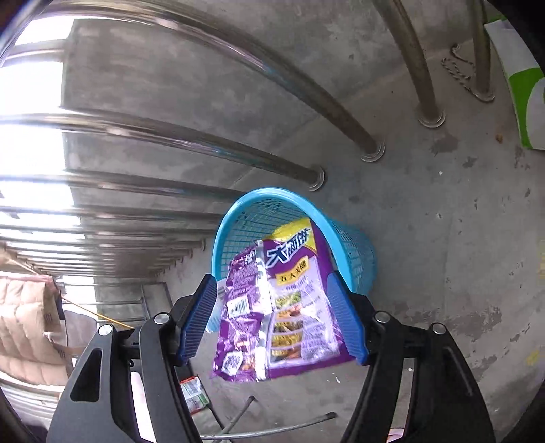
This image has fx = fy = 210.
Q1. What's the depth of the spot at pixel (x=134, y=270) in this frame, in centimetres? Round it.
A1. Approximately 124 centimetres.

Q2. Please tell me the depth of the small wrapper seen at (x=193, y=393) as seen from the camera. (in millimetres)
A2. It's roughly 886 millimetres from the lens.

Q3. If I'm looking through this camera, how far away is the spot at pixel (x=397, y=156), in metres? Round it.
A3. 0.34 metres or so.

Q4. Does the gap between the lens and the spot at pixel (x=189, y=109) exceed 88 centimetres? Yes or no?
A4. No

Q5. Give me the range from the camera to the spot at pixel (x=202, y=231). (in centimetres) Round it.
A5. The depth is 74 centimetres.

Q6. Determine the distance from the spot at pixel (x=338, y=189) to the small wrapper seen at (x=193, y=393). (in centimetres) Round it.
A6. I'd say 134 centimetres.

